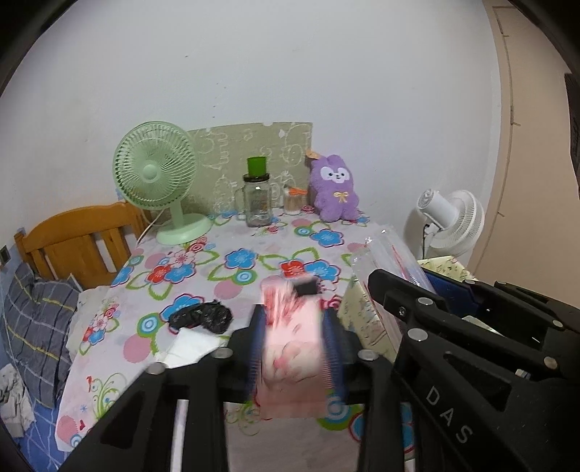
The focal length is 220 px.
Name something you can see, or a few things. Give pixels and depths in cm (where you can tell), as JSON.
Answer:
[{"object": "white folded cloth", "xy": [190, 347], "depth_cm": 25.7}, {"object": "purple plush", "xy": [335, 192], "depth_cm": 60.7}, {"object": "small jar", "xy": [294, 202], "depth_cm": 65.1}, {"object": "wooden chair", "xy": [76, 247]}, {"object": "black crumpled bag", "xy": [205, 317], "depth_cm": 29.8}, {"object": "white fan", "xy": [450, 222], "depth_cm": 66.6}]

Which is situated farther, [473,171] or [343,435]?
[473,171]

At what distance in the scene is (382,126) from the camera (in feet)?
2.102

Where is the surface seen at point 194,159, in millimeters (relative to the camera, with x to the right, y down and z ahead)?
(-218, -209, 430)

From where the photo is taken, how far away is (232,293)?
38.1 centimetres

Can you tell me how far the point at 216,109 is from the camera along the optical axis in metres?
0.529

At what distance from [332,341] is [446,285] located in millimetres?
74

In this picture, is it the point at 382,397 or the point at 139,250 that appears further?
the point at 139,250

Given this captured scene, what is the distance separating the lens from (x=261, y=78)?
1.651 ft

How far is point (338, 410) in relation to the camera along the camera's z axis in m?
0.208

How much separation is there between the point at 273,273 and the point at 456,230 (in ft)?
2.202

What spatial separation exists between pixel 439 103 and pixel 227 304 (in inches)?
39.95

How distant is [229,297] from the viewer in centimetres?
37.4

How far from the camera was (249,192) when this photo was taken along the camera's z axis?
1.820ft

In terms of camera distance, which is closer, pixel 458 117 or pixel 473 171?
pixel 458 117

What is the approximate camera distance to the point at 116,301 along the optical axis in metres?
0.342

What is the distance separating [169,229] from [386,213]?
77.8cm

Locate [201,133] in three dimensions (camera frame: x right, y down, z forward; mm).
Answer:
(-273, -359, 560)
